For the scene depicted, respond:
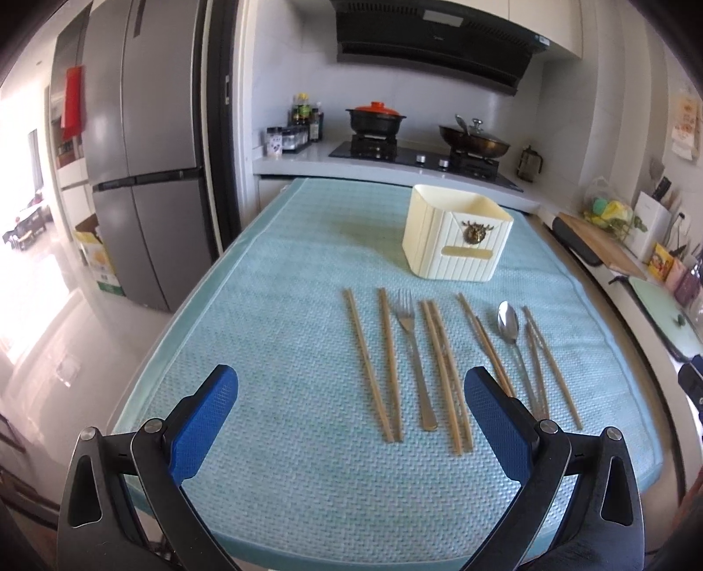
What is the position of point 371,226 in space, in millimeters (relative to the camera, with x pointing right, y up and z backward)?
(48, 137, -568)

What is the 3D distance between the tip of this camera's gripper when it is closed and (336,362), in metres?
0.173

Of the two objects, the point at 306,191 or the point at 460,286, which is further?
the point at 306,191

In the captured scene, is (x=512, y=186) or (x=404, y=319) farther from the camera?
(x=512, y=186)

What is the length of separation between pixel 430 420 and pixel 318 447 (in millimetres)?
112

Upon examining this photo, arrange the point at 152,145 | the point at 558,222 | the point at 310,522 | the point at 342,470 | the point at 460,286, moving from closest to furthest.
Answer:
the point at 310,522 → the point at 342,470 → the point at 460,286 → the point at 558,222 → the point at 152,145

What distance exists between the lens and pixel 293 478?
0.189 m

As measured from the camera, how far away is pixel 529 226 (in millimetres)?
697

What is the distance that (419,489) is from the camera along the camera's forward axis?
0.607 ft

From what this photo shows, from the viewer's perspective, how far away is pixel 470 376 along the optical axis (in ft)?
0.328

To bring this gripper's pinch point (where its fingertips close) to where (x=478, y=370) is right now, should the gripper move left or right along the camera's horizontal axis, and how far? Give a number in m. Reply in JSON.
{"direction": "right", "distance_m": 0.052}

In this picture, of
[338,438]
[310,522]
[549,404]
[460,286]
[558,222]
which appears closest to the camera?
[310,522]

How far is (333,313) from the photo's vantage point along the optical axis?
0.359 m

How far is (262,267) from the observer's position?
16.79 inches

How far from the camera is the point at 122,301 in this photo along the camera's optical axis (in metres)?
1.300

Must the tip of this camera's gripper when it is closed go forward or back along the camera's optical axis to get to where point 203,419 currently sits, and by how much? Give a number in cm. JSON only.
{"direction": "back", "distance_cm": 5.4}

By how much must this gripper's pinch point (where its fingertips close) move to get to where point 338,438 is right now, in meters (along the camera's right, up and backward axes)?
(-0.010, -0.101, -0.094)

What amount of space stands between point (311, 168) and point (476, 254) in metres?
0.613

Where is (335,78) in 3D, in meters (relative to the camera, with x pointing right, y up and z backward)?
(-0.065, 1.031, -1.024)

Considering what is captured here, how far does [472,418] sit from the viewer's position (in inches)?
9.50

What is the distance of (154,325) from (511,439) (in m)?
1.605

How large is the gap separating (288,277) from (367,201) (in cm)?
37.6

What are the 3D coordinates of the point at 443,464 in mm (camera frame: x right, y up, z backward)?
(88, -161, -204)

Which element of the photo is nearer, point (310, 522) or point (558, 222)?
point (310, 522)

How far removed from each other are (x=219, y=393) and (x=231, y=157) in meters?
0.850

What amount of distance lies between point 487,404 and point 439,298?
1.071 feet

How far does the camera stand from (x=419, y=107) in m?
1.078
